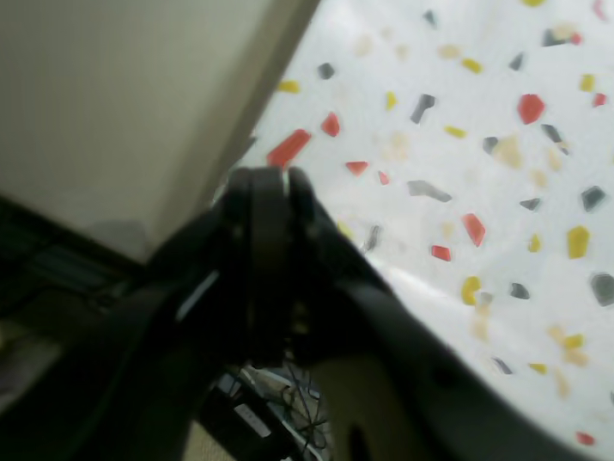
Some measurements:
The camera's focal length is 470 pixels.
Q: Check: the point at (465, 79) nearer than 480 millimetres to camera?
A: Yes
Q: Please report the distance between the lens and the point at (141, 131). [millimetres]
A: 183 millimetres
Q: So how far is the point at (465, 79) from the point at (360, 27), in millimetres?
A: 53 millimetres
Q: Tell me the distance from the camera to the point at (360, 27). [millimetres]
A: 191 millimetres
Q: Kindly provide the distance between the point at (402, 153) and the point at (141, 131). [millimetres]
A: 108 millimetres
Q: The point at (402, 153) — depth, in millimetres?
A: 200 millimetres
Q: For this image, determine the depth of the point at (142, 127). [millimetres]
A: 183 millimetres
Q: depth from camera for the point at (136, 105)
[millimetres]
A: 183 millimetres
